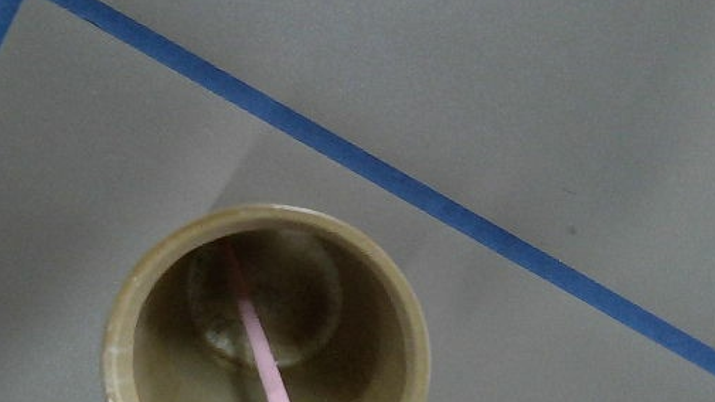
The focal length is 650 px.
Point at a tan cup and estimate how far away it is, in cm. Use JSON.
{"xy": [337, 306], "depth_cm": 28.5}
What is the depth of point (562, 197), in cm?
28.6
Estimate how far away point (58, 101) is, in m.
0.281
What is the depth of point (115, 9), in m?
0.275
